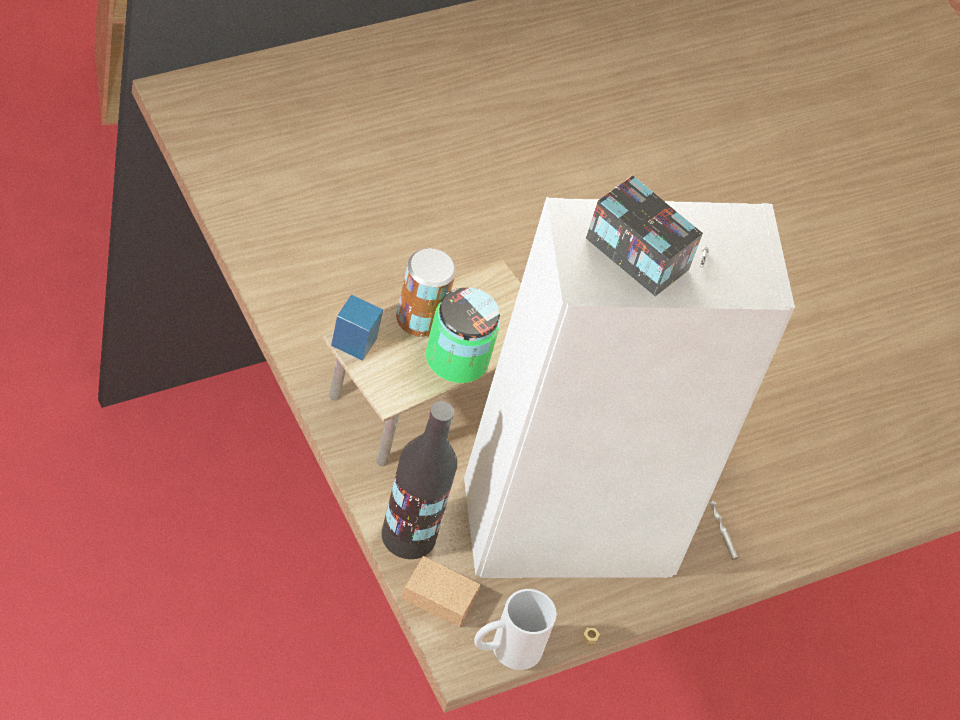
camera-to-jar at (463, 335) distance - 3.27 meters
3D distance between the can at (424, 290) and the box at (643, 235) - 0.53 meters
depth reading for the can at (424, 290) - 3.30 meters
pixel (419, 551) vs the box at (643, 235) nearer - The box at (643, 235)
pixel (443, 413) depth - 3.13 meters
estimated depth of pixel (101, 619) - 4.21 meters
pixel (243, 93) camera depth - 3.79 meters
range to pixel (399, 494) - 3.25 meters
